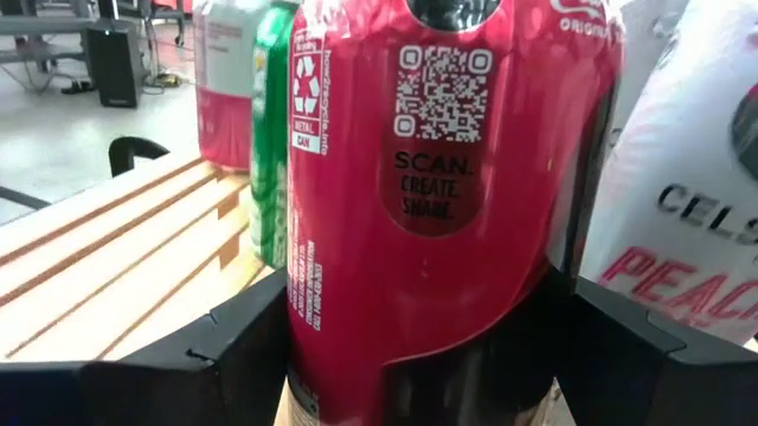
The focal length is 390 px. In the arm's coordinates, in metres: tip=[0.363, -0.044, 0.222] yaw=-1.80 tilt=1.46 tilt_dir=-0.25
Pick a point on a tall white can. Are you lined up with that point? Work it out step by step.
Tall white can: pixel (672, 238)
Going straight down, the gripper lands at: (375, 422)
Error right in the picture ≈ 0.061 m
Error up in the picture ≈ -0.002 m
Picture right, in the arm's axes = (cos(yaw), sin(yaw)) = (cos(-1.80), sin(-1.80)) = (-0.227, -0.974)
Picture up, in the arm's axes = (-sin(yaw), cos(yaw)) = (0.974, -0.227)
Move = error right · picture right + error up · picture up = 0.061 · (-0.227, -0.974) + (-0.002) · (0.974, -0.227) = (-0.016, -0.059) m
Target = tip + move = (0.363, -0.044) + (-0.016, -0.059) = (0.347, -0.103) m
Length of the move = √((-0.016)² + (-0.059)²) = 0.061 m
Lined up (within 0.02 m)? 0.061 ≥ 0.02, so no
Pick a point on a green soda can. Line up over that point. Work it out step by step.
Green soda can: pixel (275, 28)
Going straight down, the gripper lands at: (375, 422)
Error right in the picture ≈ -0.061 m
Error up in the picture ≈ 0.066 m
Picture right, in the arm's axes = (cos(yaw), sin(yaw)) = (cos(-1.80), sin(-1.80)) = (-0.227, -0.974)
Picture up, in the arm's axes = (-sin(yaw), cos(yaw)) = (0.974, -0.227)
Move = error right · picture right + error up · picture up = -0.061 · (-0.227, -0.974) + 0.066 · (0.974, -0.227) = (0.078, 0.044) m
Target = tip + move = (0.363, -0.044) + (0.078, 0.044) = (0.441, 0.000) m
Length of the move = √(0.078² + 0.044²) = 0.090 m
Lined up before moving (within 0.02 m)? 0.090 ≥ 0.02, so no
